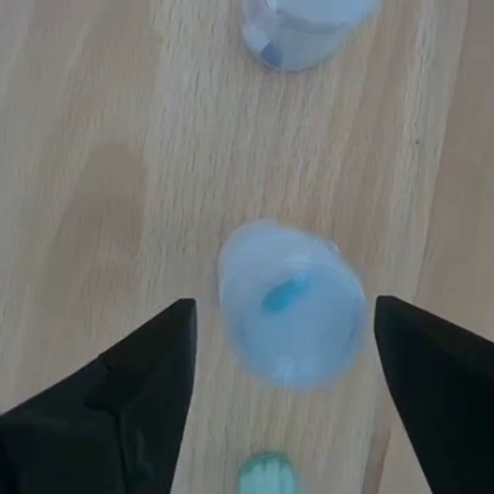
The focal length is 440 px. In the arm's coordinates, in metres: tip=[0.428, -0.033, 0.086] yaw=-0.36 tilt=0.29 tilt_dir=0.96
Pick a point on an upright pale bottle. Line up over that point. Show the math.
Upright pale bottle: pixel (290, 319)
Where the gripper would land: (291, 319)
Error right in the image ≈ -0.003 m
Error up in the image ≈ 0.003 m
Image right, in the arm's axes = (cos(yaw), sin(yaw)) = (cos(-0.36), sin(-0.36)) = (0.936, -0.352)
Image up, in the arm's axes = (-sin(yaw), cos(yaw)) = (0.352, 0.936)
Move = error right * image right + error up * image up = -0.003 * (0.936, -0.352) + 0.003 * (0.352, 0.936) = (-0.002, 0.004) m
New position = tip + move = (0.428, -0.033) + (-0.002, 0.004) = (0.426, -0.029) m
Length of the move = sqrt((-0.002)^2 + 0.004^2) = 0.004 m
Lined up to begin with (within 0.02 m)? 0.004 < 0.02, so yes
